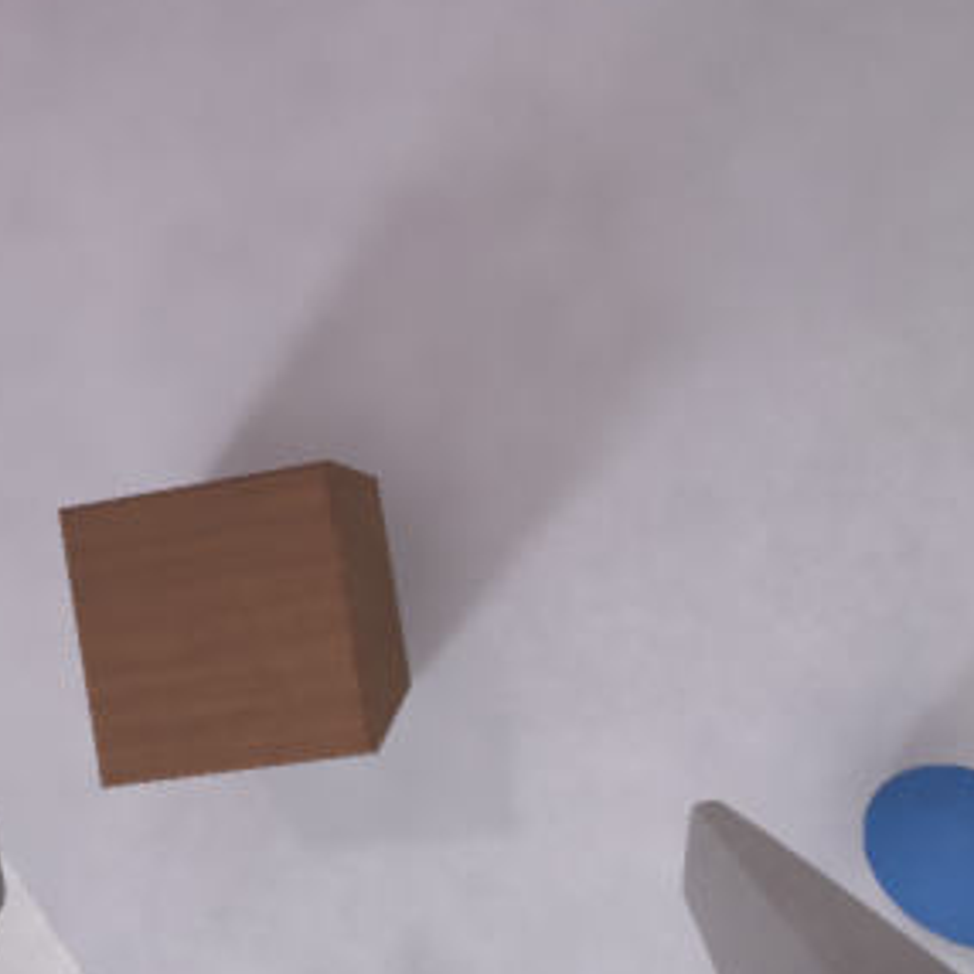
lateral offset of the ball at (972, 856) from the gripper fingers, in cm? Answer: Right 13.1 cm.
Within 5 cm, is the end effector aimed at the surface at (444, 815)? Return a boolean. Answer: False
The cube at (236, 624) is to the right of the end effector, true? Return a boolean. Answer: False
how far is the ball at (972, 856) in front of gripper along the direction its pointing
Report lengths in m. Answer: Approx. 0.034 m.
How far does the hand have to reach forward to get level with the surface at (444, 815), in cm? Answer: Approx. 8.0 cm.
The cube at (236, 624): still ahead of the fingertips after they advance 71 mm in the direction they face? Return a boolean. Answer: False
